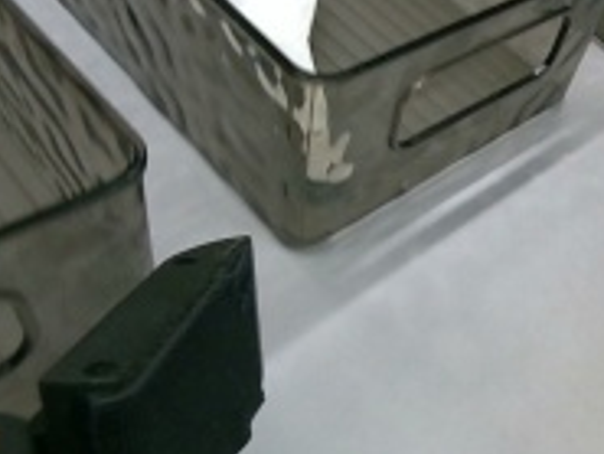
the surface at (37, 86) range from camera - 203 millimetres
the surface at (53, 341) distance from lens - 184 millimetres
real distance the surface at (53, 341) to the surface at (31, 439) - 120 millimetres
